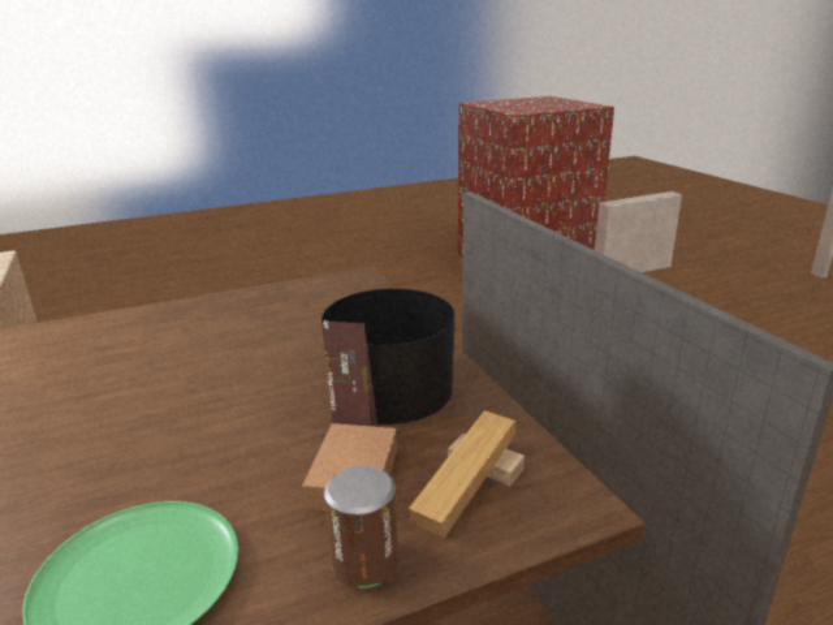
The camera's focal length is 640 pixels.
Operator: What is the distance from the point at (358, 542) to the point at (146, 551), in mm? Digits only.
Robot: 266
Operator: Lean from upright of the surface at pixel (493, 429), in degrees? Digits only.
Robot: 80
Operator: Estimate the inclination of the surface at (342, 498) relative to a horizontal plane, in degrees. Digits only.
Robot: 1
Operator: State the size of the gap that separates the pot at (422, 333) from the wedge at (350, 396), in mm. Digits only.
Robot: 9
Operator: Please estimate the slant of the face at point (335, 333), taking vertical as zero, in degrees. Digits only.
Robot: 0
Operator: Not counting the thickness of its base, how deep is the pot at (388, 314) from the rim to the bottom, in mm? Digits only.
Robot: 129
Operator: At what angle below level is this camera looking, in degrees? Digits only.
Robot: 25
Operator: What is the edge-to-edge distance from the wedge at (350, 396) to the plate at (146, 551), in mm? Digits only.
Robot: 203
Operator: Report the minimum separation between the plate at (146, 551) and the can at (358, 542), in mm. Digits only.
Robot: 104
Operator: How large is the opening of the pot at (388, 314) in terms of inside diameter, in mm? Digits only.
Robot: 204
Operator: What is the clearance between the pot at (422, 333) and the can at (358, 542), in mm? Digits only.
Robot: 227
